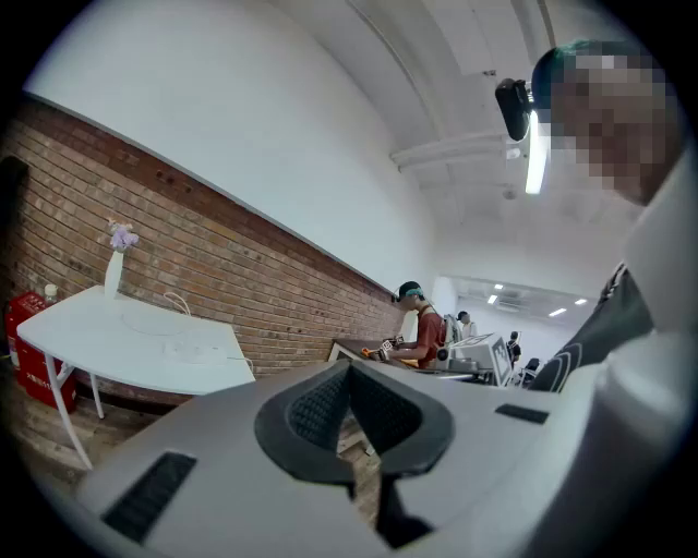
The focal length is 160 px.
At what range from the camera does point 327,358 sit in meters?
1.546

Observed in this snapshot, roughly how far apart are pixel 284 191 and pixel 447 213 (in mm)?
2878

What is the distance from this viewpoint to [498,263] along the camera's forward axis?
221.9 cm

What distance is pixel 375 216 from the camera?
154.6 centimetres

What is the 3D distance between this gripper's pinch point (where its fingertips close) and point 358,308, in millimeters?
1688

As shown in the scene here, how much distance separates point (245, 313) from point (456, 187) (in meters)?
2.962

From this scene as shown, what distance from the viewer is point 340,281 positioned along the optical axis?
1.525 meters

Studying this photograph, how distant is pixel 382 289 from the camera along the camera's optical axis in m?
2.063

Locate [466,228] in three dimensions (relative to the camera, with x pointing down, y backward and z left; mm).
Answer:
(-952, -2669, -2213)

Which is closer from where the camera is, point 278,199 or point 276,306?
point 278,199

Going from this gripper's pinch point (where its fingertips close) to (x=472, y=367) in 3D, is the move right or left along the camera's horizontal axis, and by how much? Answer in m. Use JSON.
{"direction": "right", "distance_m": 0.143}

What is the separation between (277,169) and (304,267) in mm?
699

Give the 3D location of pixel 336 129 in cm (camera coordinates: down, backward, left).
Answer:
(-119.0, -104.2, 10.2)

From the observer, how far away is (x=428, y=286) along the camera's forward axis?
297.9 cm

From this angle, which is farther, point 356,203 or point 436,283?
point 436,283

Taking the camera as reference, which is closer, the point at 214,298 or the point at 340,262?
the point at 214,298

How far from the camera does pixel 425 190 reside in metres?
2.295

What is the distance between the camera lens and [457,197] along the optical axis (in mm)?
2224

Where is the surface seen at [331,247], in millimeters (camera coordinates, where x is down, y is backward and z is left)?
(-228, -1208, 136)

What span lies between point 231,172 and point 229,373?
3.005 ft

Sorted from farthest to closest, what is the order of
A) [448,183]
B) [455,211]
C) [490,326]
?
[490,326] → [455,211] → [448,183]

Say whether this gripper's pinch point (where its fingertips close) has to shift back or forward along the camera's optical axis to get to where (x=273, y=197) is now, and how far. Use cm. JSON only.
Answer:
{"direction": "forward", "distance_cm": 73.2}

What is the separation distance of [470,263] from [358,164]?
99.91 inches

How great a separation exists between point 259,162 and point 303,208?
15.06 inches

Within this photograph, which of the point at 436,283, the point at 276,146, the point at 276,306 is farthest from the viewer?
the point at 436,283

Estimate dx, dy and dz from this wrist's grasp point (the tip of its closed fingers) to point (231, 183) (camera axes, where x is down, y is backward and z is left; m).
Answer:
(-0.536, -0.554, 0.605)

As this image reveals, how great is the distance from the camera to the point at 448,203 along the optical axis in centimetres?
239.9
